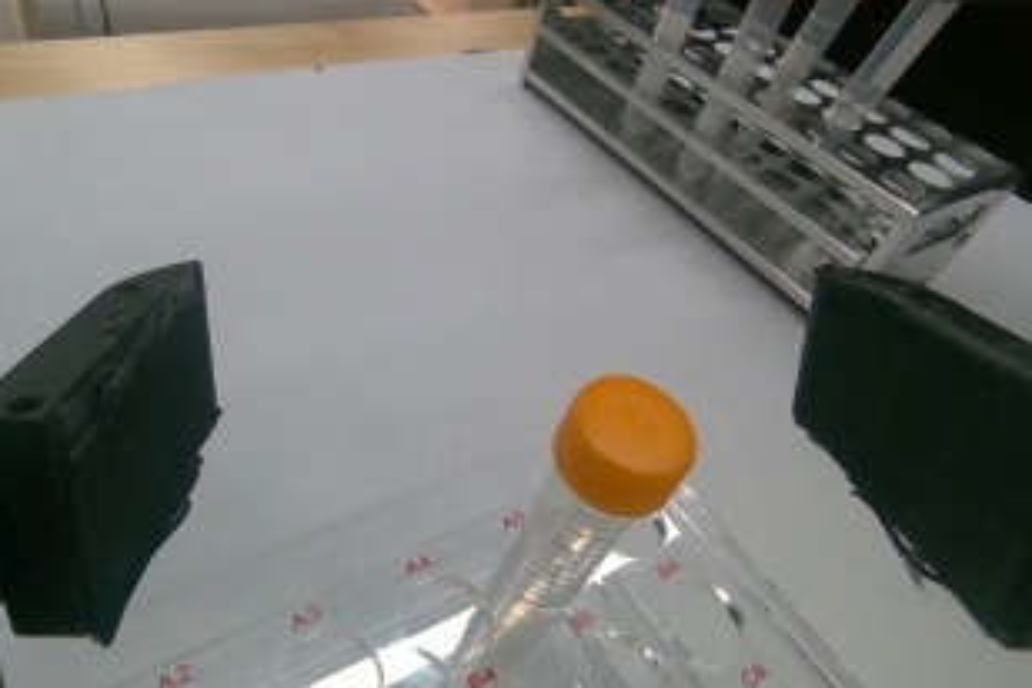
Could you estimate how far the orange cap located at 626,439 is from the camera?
11.3 cm
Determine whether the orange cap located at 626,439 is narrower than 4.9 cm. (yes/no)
Yes
